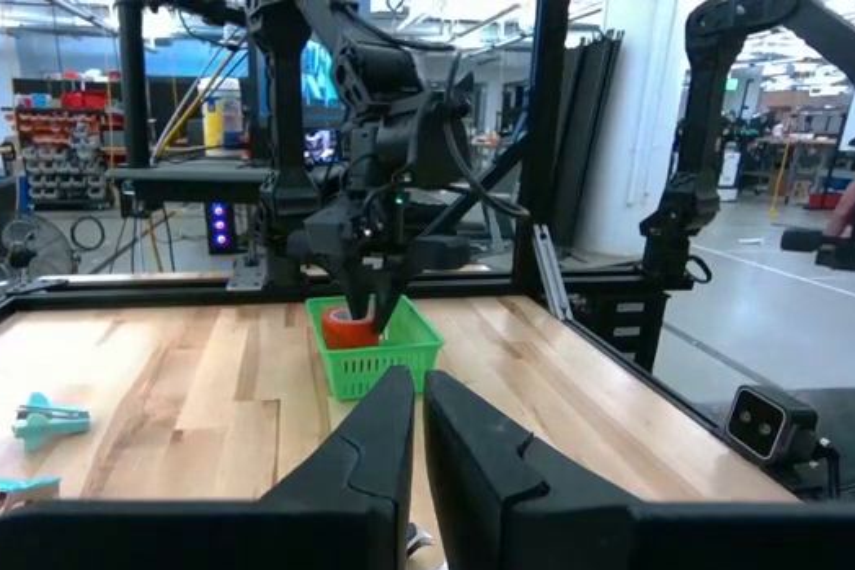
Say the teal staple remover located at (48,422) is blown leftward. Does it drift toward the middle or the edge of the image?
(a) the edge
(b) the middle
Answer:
(a) the edge
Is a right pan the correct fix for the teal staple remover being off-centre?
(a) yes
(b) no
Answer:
(b) no
